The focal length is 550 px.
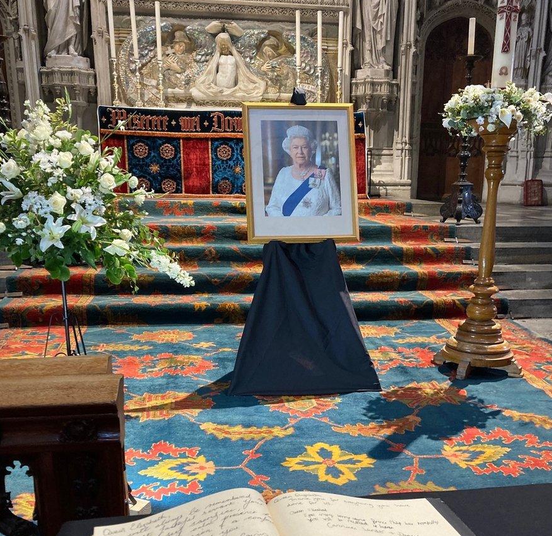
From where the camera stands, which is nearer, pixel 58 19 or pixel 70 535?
pixel 70 535

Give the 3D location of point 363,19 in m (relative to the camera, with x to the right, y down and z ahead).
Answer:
(1.33, -3.77, 8.35)

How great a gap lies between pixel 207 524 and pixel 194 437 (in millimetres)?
1918

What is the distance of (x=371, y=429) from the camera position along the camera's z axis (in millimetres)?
2750

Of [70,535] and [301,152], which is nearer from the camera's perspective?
[70,535]

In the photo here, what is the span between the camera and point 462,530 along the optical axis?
87 centimetres

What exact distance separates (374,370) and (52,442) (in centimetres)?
227

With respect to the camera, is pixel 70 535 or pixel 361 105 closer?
pixel 70 535

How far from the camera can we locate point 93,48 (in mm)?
7902

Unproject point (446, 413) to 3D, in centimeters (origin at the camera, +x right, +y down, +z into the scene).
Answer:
(92, 79, 293)

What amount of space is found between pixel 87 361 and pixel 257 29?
25.2 feet

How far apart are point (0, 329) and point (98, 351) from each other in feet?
3.53

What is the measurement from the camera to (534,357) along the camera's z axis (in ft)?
12.5

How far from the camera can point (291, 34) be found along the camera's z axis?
820 centimetres

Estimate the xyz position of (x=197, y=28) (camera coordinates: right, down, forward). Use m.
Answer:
(-1.13, -3.45, 8.00)

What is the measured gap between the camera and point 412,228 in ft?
18.5

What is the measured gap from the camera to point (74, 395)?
1.19 m

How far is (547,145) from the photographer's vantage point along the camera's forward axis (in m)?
8.92

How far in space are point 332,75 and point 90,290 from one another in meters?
5.34

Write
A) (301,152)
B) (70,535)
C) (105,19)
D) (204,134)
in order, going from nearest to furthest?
(70,535) < (301,152) < (204,134) < (105,19)

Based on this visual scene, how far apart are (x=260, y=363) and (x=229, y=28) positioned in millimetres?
6393

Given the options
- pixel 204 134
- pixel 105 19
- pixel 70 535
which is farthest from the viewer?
pixel 105 19

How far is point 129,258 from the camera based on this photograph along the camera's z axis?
2213 millimetres
